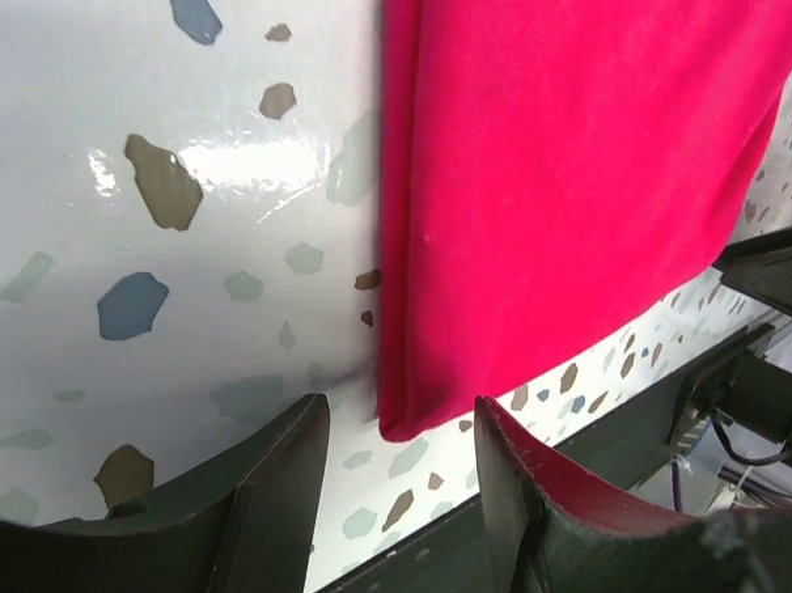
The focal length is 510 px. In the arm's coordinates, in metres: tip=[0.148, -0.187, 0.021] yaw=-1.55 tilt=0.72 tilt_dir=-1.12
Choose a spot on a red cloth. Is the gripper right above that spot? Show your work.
Red cloth: pixel (574, 147)
Spot straight below the gripper: (366, 373)
Gap right in the image ~ 0.075 m
Gap up in the image ~ 0.060 m
Image right, in the arm's axes = (cos(yaw), sin(yaw)) = (cos(-1.55), sin(-1.55)) = (0.021, -1.000)
Image up, in the arm's axes = (-sin(yaw), cos(yaw)) = (1.000, 0.021)
Move = gap right * image right + gap up * image up = 0.075 * (0.021, -1.000) + 0.060 * (1.000, 0.021) = (0.062, -0.074) m
New position = tip + move = (0.148, -0.187) + (0.062, -0.074) = (0.210, -0.261) m
Distance to move = sqrt(0.062**2 + (-0.074)**2) = 0.097 m
Lined up (within 0.02 m)? 0.097 >= 0.02, so no
